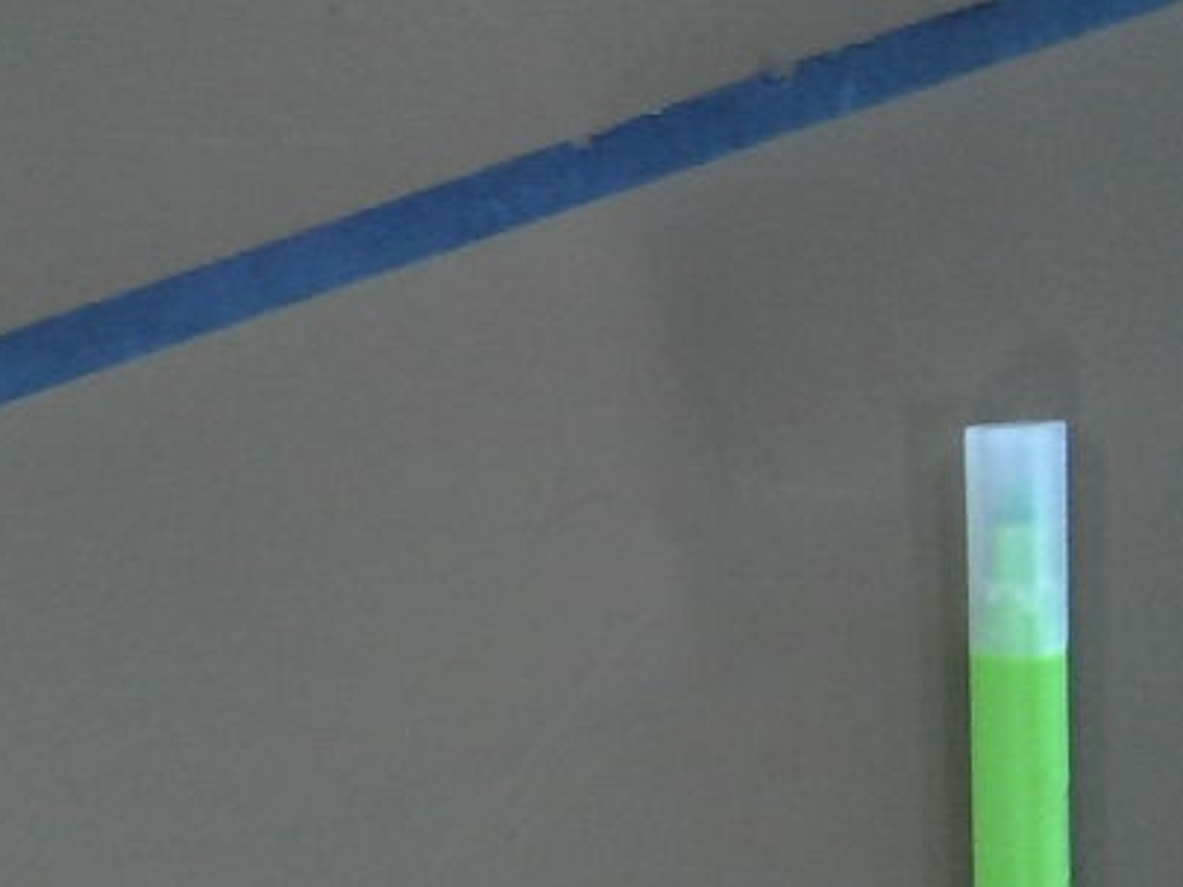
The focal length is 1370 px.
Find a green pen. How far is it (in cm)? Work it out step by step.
Pixel: (1014, 577)
Edges: (972, 826), (1066, 824)
Size in pixels = sqrt((1066 - 972)^2 + (826 - 824)^2) = 94 px
True size ≈ 1.5 cm
Depth = focal length * true size / size in pixels = 1370 * 1.5 / 94 = 21.9 cm
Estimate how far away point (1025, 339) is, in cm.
22.3
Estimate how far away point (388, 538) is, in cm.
22.1
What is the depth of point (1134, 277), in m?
0.222
